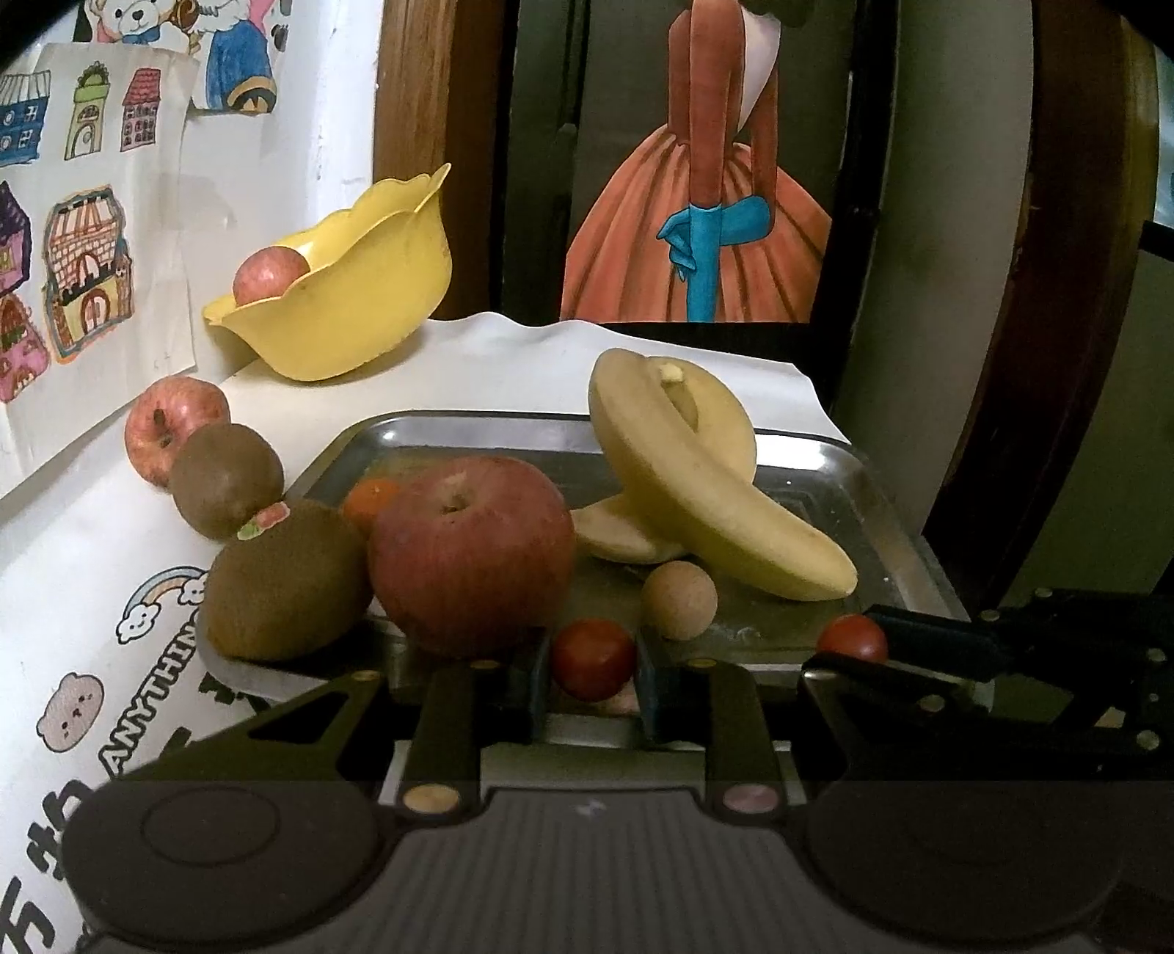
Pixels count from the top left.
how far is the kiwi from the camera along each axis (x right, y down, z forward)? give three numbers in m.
(-0.095, 0.022, 0.150)
